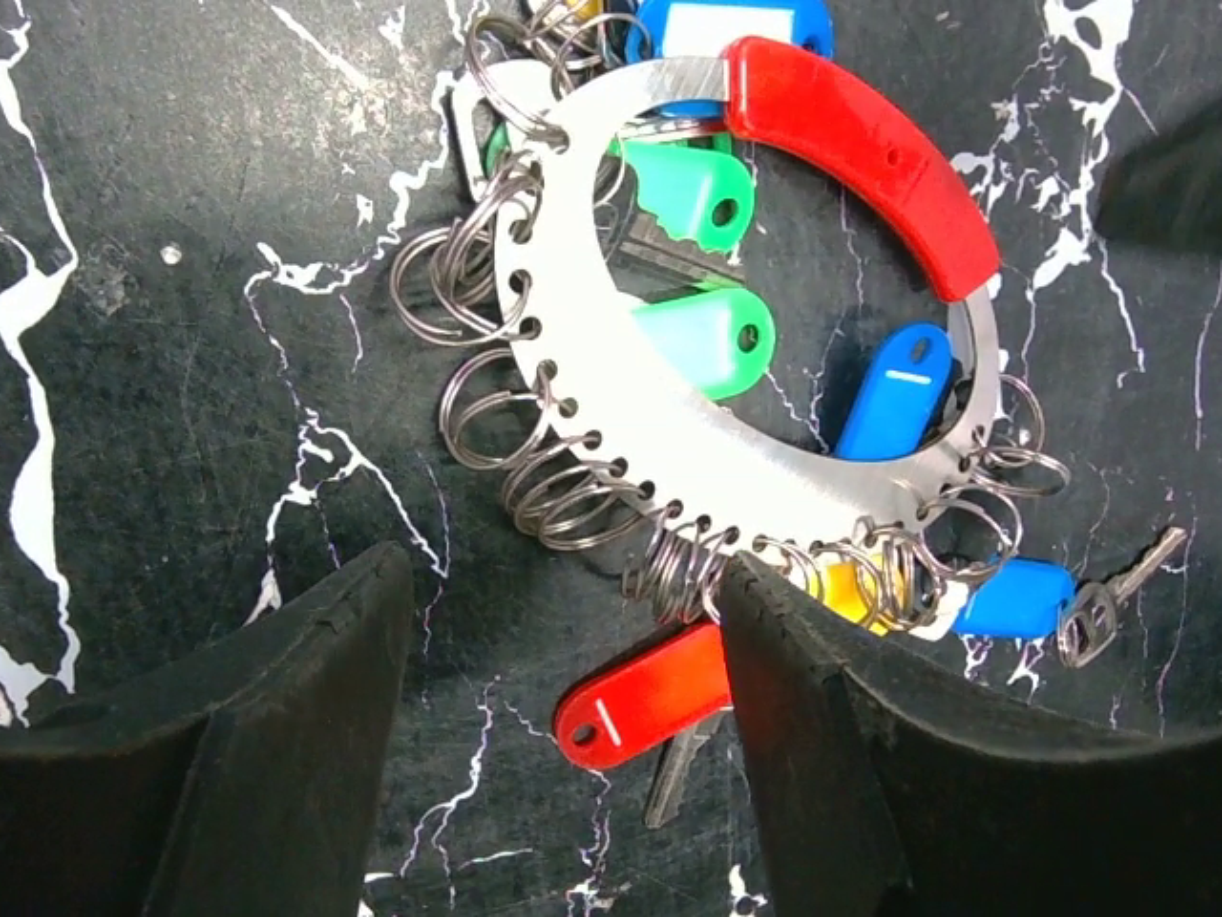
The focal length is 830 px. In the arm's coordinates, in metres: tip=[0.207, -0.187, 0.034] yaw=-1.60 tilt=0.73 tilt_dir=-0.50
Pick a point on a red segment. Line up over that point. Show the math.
Red segment: pixel (806, 109)
Where the gripper would land: (529, 535)
Error right in the picture ~ 0.050 m
Error up in the picture ~ 0.080 m
Picture right, in the arm's axes = (cos(yaw), sin(yaw)) = (cos(-1.60), sin(-1.60)) = (-0.029, -1.000)
Picture up, in the arm's axes = (-sin(yaw), cos(yaw)) = (1.000, -0.029)
Move = error right * picture right + error up * picture up = 0.050 * (-0.029, -1.000) + 0.080 * (1.000, -0.029) = (0.079, -0.052) m
Goal = tip + move = (0.207, -0.187) + (0.079, -0.052) = (0.286, -0.239) m
Distance to move = sqrt(0.079**2 + (-0.052)**2) = 0.095 m
Lined up before moving (within 0.02 m)? 0.095 >= 0.02, so no
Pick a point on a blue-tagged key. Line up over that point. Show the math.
Blue-tagged key: pixel (907, 377)
Where the gripper would land: (529, 535)
Error right in the picture ~ 0.082 m
Error up in the picture ~ 0.029 m
Picture right, in the arm's axes = (cos(yaw), sin(yaw)) = (cos(-1.60), sin(-1.60)) = (-0.029, -1.000)
Picture up, in the arm's axes = (-sin(yaw), cos(yaw)) = (1.000, -0.029)
Move = error right * picture right + error up * picture up = 0.082 * (-0.029, -1.000) + 0.029 * (1.000, -0.029) = (0.027, -0.083) m
Goal = tip + move = (0.207, -0.187) + (0.027, -0.083) = (0.234, -0.270) m
Distance to move = sqrt(0.027**2 + (-0.083)**2) = 0.087 m
Lined up before moving (within 0.02 m)? 0.087 >= 0.02, so no
